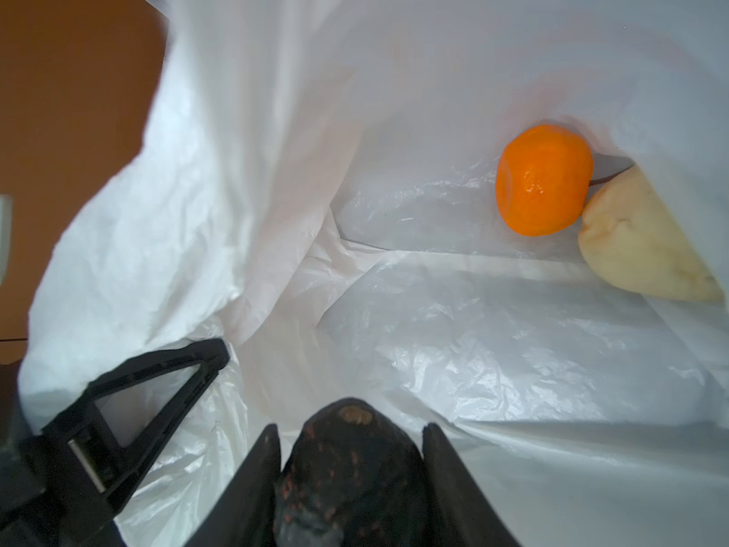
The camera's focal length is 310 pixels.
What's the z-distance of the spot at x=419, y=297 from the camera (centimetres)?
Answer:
26.2
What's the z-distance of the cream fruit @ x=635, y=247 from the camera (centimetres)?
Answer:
15.6
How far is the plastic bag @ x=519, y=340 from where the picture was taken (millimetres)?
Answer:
223
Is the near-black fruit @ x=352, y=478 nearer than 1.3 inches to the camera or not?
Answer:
Nope
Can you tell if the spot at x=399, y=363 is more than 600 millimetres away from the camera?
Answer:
Nope
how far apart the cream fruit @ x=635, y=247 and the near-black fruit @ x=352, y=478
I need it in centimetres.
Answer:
17.1
